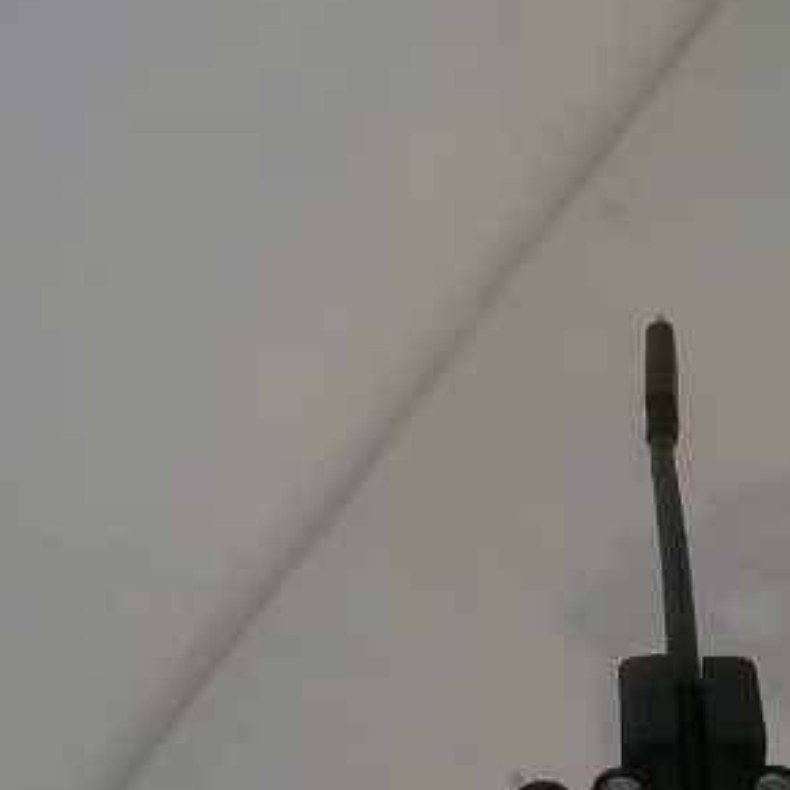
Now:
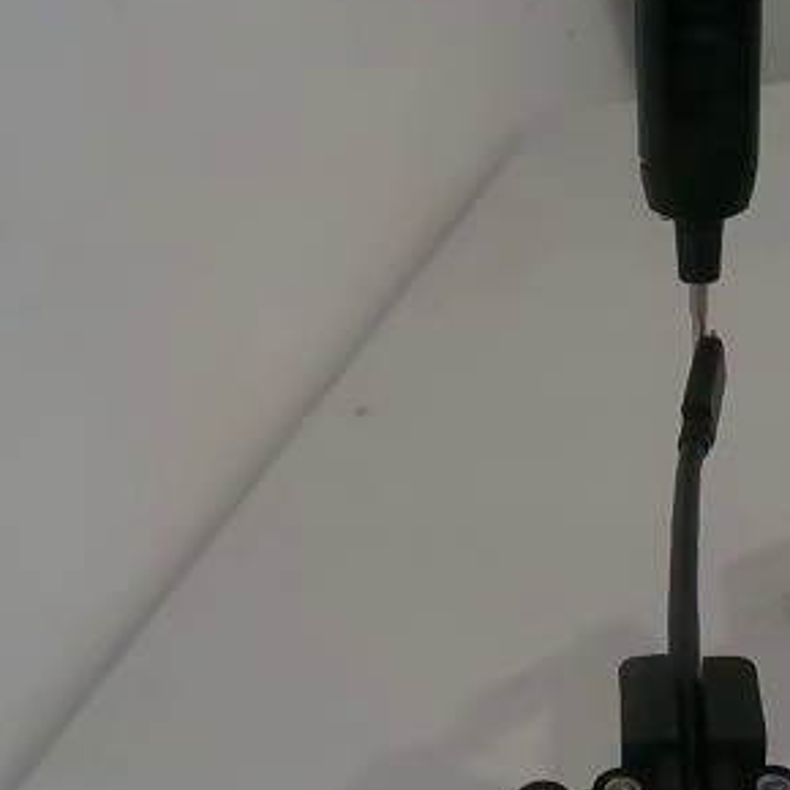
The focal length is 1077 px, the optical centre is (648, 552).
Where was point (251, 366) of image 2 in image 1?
[490, 169]
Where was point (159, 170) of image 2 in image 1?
out of view
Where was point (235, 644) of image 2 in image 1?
[452, 492]
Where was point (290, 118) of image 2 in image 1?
out of view
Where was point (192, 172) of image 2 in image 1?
out of view
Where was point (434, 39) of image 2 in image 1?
out of view
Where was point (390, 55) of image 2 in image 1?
out of view
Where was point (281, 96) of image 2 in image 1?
out of view
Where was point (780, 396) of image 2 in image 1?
out of view
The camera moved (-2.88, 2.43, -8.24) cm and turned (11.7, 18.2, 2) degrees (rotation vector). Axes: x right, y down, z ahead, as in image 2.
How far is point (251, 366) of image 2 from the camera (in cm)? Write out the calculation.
Same point in image 1: (490, 169)
Lens distortion: small
With the camera's turn undone = (490, 169) rotated by (-11.7, -18.2, -2) degrees = (117, 390)
Disparity in x = 117 - 251 = -134 px
Pixels from centre = 117 - 648 = -531 px
Depth = (focal length * move right - pixels from centre * move ahead) / disparity = (1077 * (-2.88) - (-531) * (-8.24)) / (-134) = (-3101.76 - 4375.44) / (-134) = -7477.2 / (-134) = 55.8 cm
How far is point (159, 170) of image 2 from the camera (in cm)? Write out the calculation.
Same point in image 1: out of view, so can't triangulate
Depth: about 49.4 cm
